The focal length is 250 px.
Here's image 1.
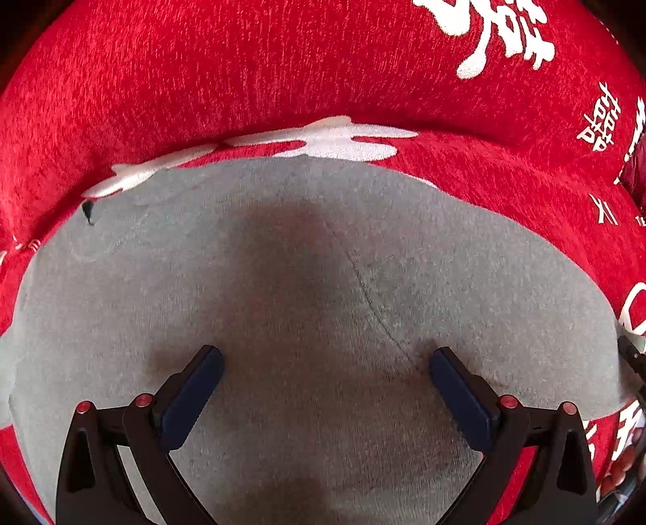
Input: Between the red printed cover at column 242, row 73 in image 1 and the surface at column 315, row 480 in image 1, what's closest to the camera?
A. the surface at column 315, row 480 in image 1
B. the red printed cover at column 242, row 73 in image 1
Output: A.
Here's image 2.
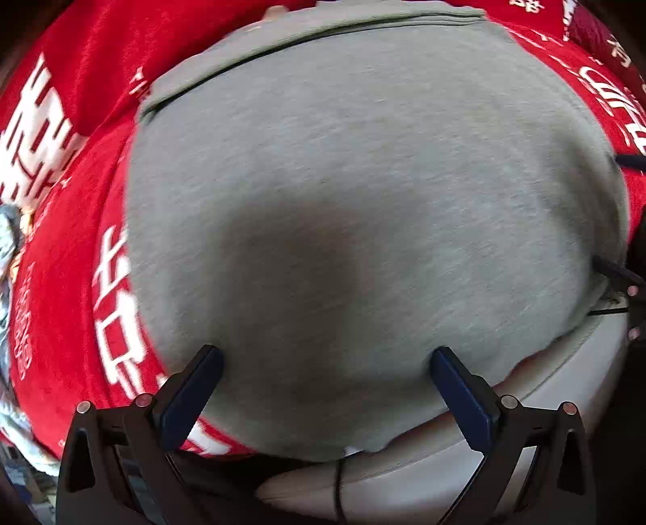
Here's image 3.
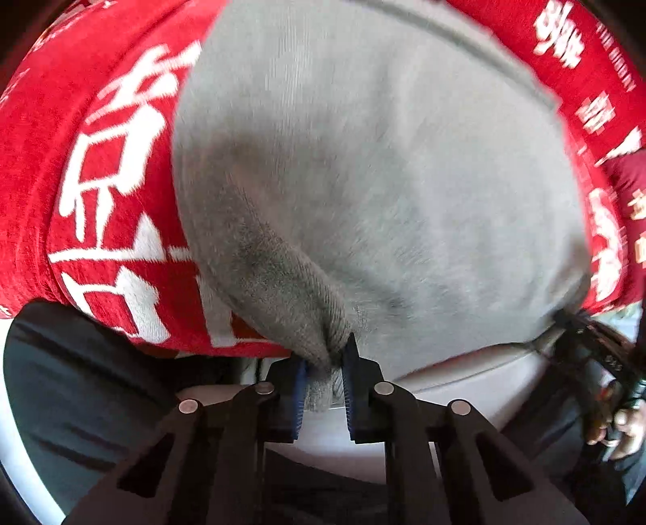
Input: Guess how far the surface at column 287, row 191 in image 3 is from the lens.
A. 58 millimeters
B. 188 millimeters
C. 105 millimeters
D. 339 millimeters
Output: C.
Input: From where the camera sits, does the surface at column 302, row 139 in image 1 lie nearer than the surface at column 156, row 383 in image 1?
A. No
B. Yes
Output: A.
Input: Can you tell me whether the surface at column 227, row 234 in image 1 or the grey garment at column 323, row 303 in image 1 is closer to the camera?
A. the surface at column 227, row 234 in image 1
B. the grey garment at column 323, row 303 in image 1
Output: B.
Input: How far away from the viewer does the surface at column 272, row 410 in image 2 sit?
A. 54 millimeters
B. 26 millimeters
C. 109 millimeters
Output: C.
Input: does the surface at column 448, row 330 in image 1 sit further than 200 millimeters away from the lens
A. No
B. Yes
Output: A.
